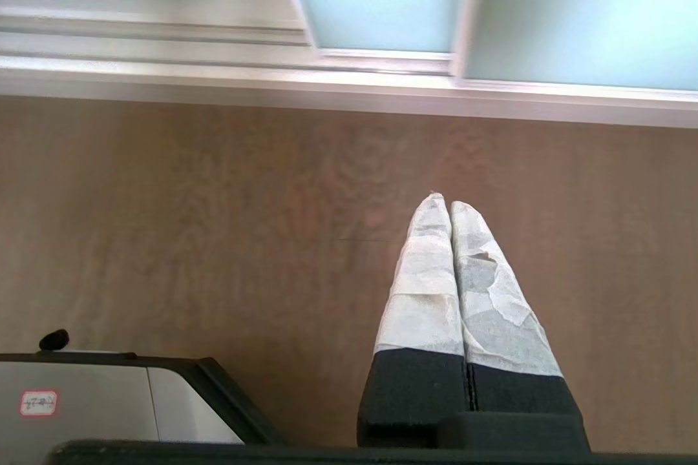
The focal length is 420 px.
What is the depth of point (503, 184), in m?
0.689
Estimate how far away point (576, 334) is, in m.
0.645
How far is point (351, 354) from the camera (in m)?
0.639
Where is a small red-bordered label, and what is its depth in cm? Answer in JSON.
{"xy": [40, 401], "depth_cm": 37.8}
